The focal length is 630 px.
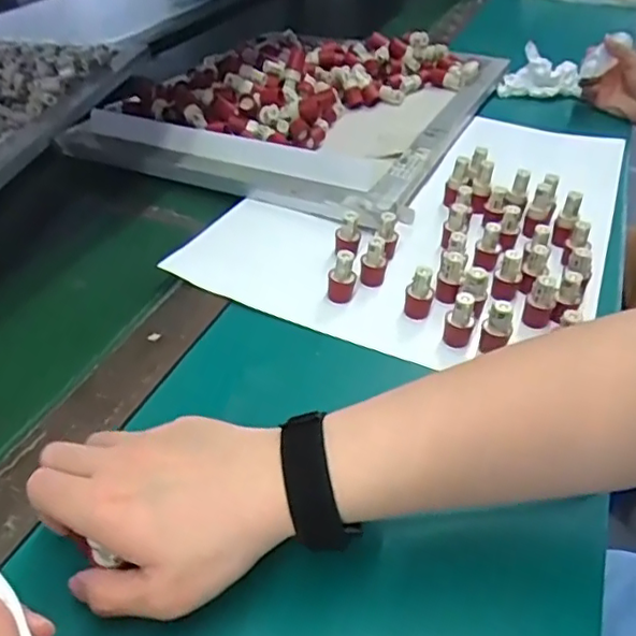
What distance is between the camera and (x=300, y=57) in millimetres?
752

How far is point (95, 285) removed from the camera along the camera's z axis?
554 millimetres

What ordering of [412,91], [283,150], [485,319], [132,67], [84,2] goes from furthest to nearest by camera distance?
[84,2] > [132,67] > [412,91] > [283,150] > [485,319]

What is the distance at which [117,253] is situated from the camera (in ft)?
1.88

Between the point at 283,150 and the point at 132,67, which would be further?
the point at 132,67

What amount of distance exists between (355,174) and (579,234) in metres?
0.22

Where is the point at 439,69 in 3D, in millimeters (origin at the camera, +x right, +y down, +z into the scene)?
(178, -362, 916)

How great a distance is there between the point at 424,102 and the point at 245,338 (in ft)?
1.76

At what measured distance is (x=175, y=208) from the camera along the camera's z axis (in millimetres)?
659

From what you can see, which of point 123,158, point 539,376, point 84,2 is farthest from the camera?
point 84,2

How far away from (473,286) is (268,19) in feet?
3.42

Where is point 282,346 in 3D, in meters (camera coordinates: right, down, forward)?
(-0.028, 0.022, 0.486)

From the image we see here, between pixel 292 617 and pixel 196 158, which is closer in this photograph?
pixel 292 617

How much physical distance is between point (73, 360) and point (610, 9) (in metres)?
1.45

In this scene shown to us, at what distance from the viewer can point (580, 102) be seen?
2.974 ft

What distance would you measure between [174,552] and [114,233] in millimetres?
392

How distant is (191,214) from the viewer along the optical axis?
649 mm

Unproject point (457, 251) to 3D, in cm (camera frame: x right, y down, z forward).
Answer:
(11.9, -5.7, 53.8)

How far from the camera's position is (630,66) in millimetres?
820

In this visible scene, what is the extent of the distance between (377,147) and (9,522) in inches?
23.75

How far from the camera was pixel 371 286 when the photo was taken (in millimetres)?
551

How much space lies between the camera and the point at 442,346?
1.617ft

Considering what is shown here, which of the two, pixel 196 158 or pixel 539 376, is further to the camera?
pixel 196 158
